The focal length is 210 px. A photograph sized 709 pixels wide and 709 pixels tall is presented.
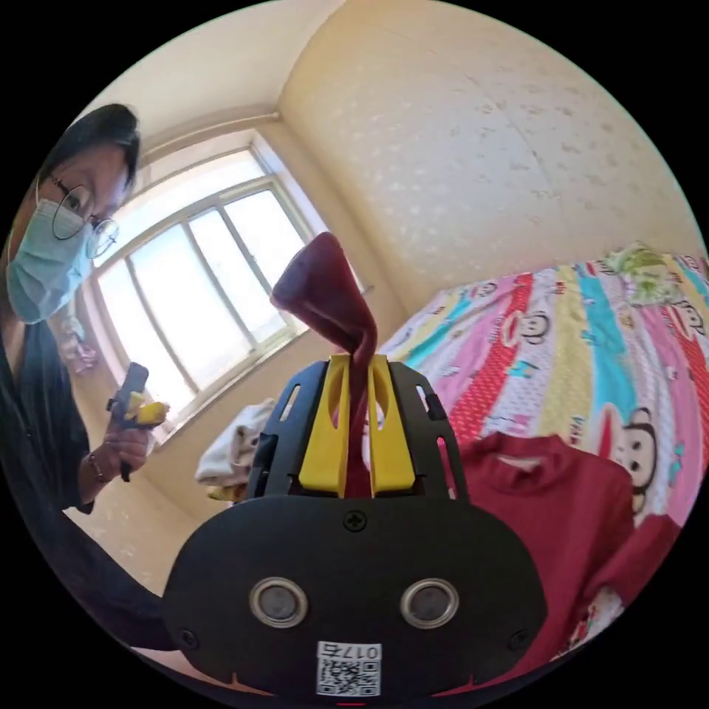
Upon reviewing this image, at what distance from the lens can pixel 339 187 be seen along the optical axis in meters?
1.261

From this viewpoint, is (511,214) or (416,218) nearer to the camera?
(511,214)

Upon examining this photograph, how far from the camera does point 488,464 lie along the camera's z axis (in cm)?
26.7

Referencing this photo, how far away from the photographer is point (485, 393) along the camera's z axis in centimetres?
40.7

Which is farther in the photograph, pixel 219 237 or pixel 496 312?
pixel 219 237

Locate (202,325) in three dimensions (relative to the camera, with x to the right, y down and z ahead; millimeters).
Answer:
(-945, -226, 1074)

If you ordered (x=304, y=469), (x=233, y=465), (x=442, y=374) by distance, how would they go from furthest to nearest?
(x=442, y=374)
(x=233, y=465)
(x=304, y=469)

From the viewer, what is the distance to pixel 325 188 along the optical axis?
125.6 centimetres

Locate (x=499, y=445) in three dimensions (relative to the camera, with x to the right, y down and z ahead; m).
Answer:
(0.242, 0.140, 0.278)

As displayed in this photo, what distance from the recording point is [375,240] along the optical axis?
1.389 meters

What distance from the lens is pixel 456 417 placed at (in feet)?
1.325

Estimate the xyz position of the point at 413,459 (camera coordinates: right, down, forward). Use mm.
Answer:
(20, 34, 65)

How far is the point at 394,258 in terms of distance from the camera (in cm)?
138.3

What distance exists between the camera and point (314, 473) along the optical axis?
0.062 m

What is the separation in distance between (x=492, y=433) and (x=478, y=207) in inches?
41.86

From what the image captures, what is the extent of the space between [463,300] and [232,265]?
4.694ft

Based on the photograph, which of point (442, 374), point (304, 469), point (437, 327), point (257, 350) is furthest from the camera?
point (257, 350)

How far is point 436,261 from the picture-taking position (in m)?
1.145

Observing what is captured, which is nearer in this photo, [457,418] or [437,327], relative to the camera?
[457,418]

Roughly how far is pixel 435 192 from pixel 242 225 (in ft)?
4.329

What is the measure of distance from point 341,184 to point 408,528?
1.824 meters

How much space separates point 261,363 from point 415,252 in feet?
3.867

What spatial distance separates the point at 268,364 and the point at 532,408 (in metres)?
1.145
